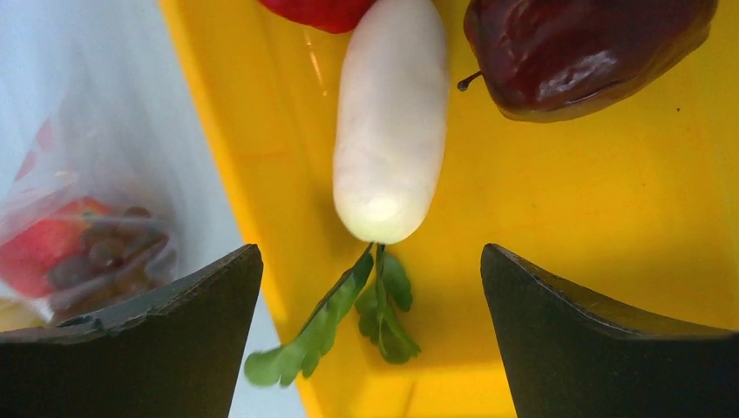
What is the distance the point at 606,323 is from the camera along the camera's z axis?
7.3 centimetres

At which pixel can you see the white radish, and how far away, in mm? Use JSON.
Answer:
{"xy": [392, 131], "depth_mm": 174}

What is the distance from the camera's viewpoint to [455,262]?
23.0 cm

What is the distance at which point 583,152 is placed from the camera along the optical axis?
194 mm

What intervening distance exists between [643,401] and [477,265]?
0.536 feet

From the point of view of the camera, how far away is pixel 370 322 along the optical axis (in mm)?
250

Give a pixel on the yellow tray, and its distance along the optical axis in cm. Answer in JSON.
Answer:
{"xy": [567, 219], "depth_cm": 20.3}

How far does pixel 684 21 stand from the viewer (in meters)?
0.129

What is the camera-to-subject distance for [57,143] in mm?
329

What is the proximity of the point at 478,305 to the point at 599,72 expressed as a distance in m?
0.146

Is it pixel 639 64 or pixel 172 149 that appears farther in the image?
pixel 172 149

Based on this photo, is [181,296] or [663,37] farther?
[663,37]

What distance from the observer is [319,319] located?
208 mm

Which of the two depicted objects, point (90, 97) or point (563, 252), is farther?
point (90, 97)

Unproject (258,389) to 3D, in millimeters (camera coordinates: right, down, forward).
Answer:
(-96, 150, 313)

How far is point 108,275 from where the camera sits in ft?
0.842

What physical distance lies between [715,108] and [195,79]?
25.0cm

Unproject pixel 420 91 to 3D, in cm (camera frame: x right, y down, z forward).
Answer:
(2.2, -5.4, 17.0)

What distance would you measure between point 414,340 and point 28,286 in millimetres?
270
